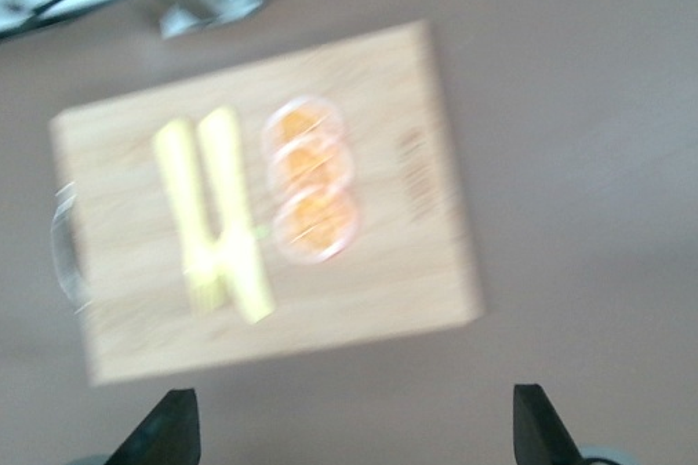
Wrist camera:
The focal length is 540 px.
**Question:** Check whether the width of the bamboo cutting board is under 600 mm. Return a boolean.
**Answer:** True

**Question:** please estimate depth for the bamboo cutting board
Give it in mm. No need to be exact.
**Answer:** About 429 mm from the camera.

